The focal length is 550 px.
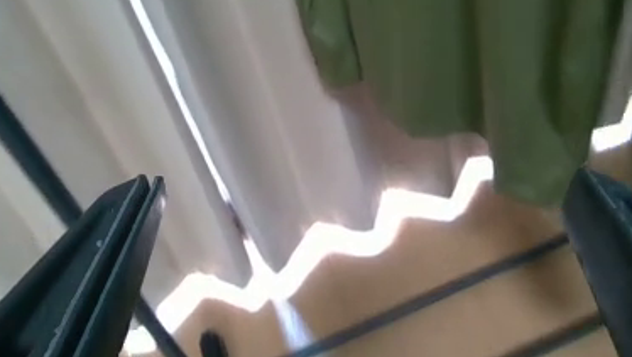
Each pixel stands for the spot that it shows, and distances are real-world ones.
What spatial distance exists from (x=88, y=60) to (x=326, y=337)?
1.828 ft

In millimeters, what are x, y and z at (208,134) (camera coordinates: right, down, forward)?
(-145, -59, 753)

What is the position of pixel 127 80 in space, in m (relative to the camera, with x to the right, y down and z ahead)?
(-0.226, -0.117, 0.670)

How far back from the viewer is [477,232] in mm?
998

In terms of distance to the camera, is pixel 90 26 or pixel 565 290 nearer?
pixel 90 26

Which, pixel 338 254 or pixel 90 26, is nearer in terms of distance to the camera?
pixel 90 26

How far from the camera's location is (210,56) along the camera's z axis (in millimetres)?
700

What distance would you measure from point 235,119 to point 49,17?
0.255 metres

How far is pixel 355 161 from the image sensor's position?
87.7cm

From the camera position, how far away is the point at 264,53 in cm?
72.3

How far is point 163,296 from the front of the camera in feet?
3.102

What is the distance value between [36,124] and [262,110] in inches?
11.36

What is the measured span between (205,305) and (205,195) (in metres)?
0.286

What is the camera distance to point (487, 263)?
37.44 inches

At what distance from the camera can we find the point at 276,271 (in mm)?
968

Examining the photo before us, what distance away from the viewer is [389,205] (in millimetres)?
998

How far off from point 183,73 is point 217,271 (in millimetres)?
378

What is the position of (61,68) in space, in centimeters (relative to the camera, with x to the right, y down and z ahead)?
(-29.9, -12.9, 65.6)

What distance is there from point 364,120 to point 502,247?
355 mm

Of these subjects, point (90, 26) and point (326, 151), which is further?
point (326, 151)

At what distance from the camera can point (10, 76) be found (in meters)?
0.643
